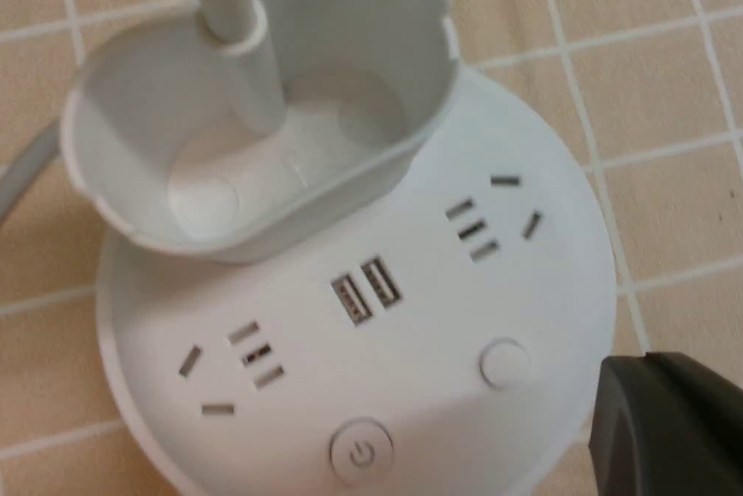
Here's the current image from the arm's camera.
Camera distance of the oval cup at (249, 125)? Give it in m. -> 0.159 metres from the camera.
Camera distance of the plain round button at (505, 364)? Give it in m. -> 0.160 metres from the camera.
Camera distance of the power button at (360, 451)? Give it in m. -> 0.155 metres from the camera.
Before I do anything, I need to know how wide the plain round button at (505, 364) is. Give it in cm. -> It measures about 1.2 centimetres.
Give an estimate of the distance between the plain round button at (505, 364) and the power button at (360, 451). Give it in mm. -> Estimated: 40 millimetres.
